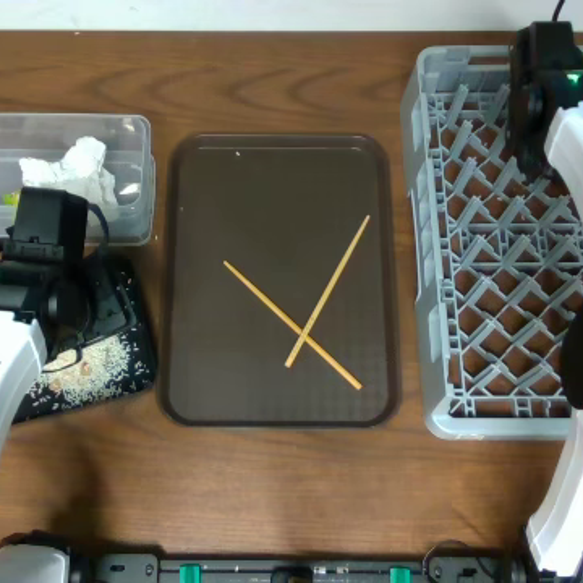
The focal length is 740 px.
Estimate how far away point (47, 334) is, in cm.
55.9
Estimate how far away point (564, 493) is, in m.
0.629
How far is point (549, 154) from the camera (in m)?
0.643
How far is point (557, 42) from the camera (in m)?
0.705
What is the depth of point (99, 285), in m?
0.726
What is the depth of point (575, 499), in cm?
61.1
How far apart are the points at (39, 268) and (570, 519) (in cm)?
48.3
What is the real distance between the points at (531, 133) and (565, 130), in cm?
6.3
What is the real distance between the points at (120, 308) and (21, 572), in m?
0.251
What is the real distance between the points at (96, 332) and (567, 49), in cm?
52.7
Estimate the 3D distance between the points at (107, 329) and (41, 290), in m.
0.186
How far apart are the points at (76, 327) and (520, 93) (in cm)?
45.3
